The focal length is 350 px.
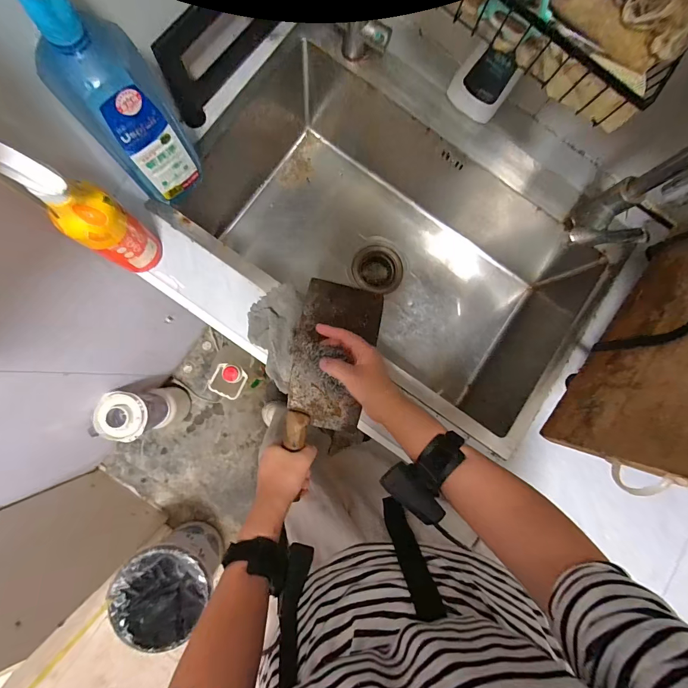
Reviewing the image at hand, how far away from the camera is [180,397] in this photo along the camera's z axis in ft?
3.93

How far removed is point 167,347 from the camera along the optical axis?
1032 mm

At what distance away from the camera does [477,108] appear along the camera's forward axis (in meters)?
0.56

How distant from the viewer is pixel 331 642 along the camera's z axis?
1.129ft

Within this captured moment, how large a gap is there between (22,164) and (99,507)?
39.18 inches

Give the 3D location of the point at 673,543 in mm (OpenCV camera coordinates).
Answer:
(513, 310, 546)

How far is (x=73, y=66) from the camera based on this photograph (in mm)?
332

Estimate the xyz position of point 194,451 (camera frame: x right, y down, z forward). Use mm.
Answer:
(-511, 369, 1204)

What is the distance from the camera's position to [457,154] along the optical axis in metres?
0.63

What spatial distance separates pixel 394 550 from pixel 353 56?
0.73 meters

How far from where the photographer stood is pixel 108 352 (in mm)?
868

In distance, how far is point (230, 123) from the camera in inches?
22.34

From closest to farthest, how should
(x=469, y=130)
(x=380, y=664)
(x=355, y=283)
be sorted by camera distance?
1. (x=380, y=664)
2. (x=469, y=130)
3. (x=355, y=283)

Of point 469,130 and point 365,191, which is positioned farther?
point 365,191

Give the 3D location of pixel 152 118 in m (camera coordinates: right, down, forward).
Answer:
(-0.215, -0.253, 0.394)

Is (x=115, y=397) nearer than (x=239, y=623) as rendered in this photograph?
No

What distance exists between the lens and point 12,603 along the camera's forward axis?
777 millimetres

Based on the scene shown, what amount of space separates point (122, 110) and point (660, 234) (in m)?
0.77

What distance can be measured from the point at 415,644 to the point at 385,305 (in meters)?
0.57

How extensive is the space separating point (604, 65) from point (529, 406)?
423 millimetres

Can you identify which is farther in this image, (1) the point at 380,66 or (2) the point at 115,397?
(2) the point at 115,397

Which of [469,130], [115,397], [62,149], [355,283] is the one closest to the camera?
[62,149]

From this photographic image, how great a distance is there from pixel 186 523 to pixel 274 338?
981 millimetres
